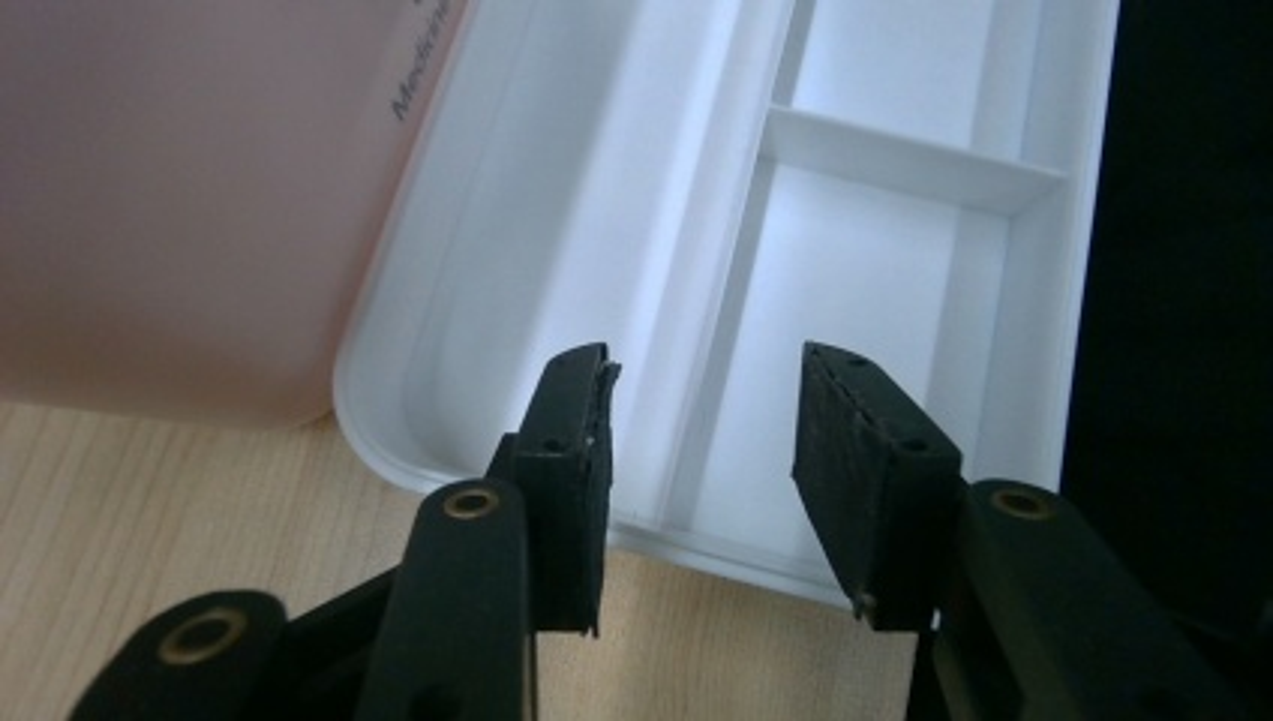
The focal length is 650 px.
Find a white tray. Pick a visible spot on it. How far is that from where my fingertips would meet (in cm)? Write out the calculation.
Where the fingertips would meet: pixel (692, 404), depth ≈ 11.4 cm
White tray: pixel (722, 178), depth ≈ 18.2 cm
Forward = object depth - fingertip depth = 18.2 - 11.4 = 6.8 cm
Right of the fingertips ≈ 1.4 cm
Down from the fingertips ≈ -5.8 cm
Straight-line distance = sqrt(forward^2 + right^2 + down^2) = sqrt(6.8^2 + 1.4^2 + (-5.8)^2) = 9.0 cm
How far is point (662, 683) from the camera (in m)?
0.16
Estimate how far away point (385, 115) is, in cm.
14.4
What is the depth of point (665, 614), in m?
0.16
